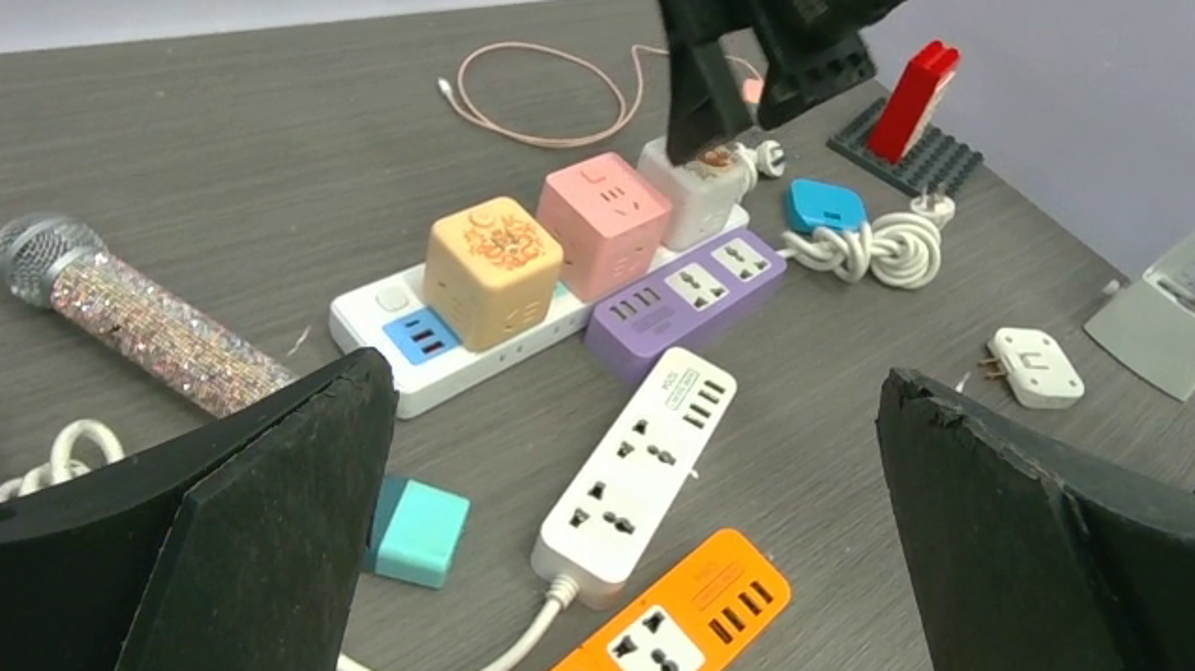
**Question:** Teleop here, how wide is the white power strip near x=601, y=525 so I can set the jaws in inches? Answer in a sentence.
**Answer:** That'd be about 1.9 inches.

**Question:** From where the camera stands, is the white power strip near x=601, y=525 or the pink cube socket closer? Tell me briefly.
**Answer:** Looks like the white power strip.

